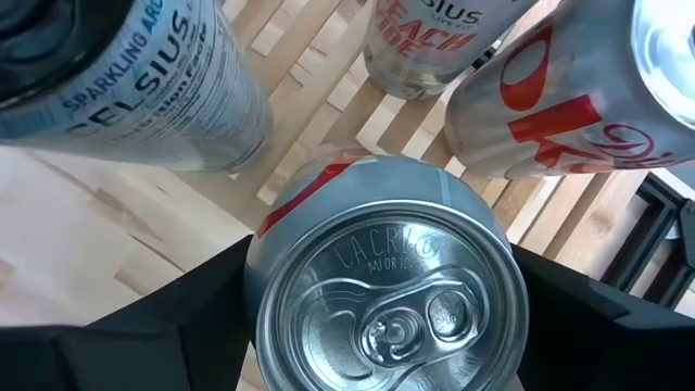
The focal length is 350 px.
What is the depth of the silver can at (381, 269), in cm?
7.4
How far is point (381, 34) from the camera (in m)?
0.155
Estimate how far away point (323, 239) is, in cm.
7.0
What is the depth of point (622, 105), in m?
0.095
